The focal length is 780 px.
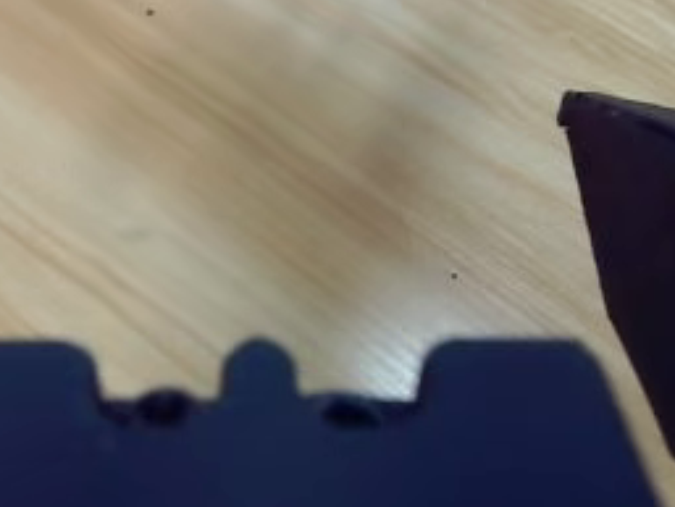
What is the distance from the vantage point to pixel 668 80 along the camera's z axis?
30.5 centimetres

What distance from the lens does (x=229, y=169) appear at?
0.305m

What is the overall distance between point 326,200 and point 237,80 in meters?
0.061

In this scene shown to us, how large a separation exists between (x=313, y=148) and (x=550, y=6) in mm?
108

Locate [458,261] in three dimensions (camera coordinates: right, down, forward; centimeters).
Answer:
(4.5, 0.2, 30.3)

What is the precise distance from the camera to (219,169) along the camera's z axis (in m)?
0.305

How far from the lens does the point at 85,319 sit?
30.3cm

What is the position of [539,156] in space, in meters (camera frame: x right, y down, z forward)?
(0.077, -0.037, 0.304)

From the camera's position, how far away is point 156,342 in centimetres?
30.3

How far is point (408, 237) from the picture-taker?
30.4cm

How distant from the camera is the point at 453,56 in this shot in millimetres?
306

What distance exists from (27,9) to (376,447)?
30.8 cm

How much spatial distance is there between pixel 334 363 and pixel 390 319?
2.7 centimetres

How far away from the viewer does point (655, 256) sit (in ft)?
0.328

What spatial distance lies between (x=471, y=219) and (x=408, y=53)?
69mm

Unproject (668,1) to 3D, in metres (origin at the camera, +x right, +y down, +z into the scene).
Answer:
(0.127, -0.098, 0.306)

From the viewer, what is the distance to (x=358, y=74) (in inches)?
12.03
